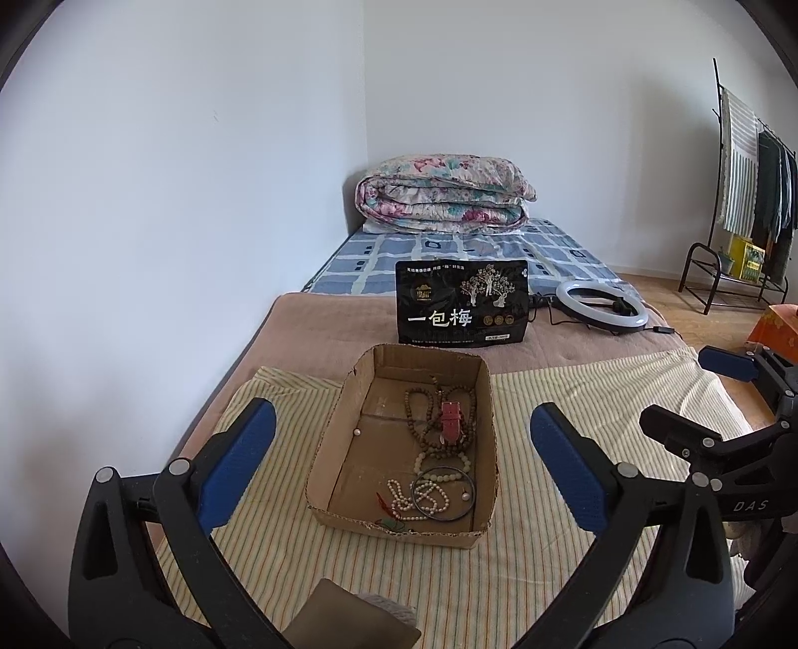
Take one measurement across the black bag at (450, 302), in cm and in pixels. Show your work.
True size ≈ 23.8 cm
Edges: (396, 304), (530, 301)
Size in pixels = √((530 - 396)² + (304 - 301)²) = 134 px
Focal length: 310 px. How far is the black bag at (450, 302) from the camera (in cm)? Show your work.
Depth = focal length × true size / size in pixels = 310 × 23.8 / 134 = 55.1 cm
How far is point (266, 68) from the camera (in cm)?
47.2
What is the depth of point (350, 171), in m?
1.230
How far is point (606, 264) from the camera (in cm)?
169.9
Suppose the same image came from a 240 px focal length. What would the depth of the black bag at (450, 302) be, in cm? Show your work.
Depth = focal length × true size / size in pixels = 240 × 23.8 / 134 = 42.6 cm
